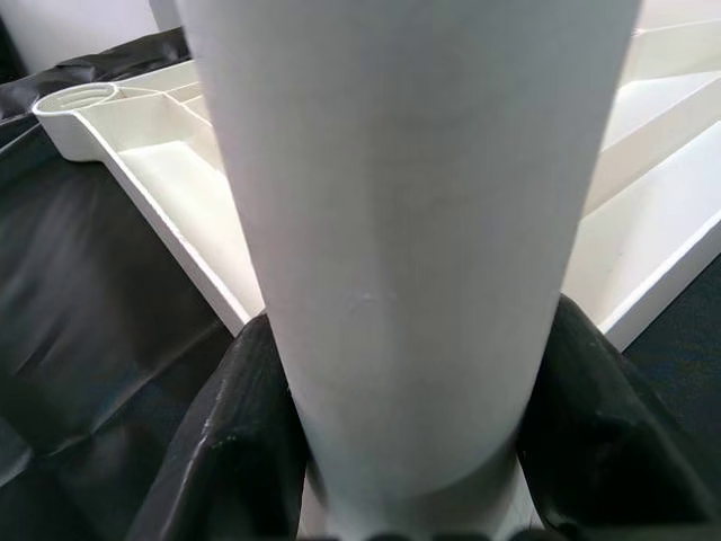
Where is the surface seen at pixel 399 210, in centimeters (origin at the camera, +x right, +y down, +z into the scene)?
(0.5, -0.6, 5.4)

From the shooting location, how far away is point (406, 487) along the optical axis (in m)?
0.06

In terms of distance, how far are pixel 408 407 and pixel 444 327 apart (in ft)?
0.04

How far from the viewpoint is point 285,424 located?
0.201ft

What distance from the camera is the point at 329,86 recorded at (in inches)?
1.87

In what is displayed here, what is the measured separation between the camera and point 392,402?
55 millimetres

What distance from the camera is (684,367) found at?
0.422 ft

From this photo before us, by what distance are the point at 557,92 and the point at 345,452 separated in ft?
0.17

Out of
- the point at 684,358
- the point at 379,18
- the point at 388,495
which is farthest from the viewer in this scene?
the point at 684,358

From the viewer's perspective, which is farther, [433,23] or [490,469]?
[490,469]

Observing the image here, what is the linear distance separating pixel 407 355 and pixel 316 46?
0.113ft

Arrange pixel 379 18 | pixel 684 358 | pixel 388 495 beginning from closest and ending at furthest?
pixel 379 18
pixel 388 495
pixel 684 358

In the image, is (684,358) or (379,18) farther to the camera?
(684,358)

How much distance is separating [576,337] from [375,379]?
0.098 ft

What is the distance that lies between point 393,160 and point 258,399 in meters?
0.04

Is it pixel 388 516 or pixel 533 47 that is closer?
pixel 533 47

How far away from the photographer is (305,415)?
0.06m

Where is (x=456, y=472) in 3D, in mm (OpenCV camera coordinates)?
(13, 28, 61)

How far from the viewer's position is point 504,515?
71mm

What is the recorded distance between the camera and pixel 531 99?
4.8 centimetres

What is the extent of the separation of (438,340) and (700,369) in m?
0.12

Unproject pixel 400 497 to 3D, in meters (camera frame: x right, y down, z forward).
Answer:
(0.006, 0.032, 0.063)

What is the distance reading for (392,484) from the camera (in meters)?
0.06
